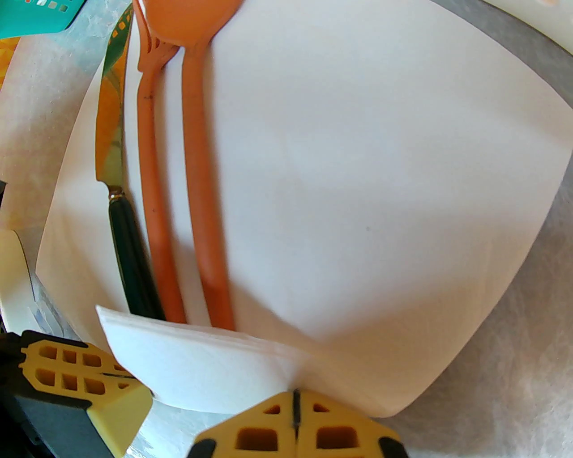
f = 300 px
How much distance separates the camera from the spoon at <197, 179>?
Approximately 0.089 m.

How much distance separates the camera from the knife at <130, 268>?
Approximately 0.102 m.

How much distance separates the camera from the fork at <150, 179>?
Approximately 0.096 m.

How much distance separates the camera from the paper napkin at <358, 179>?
Approximately 0.075 m.

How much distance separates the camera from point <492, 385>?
Approximately 0.067 m.

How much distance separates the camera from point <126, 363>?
Approximately 0.100 m.

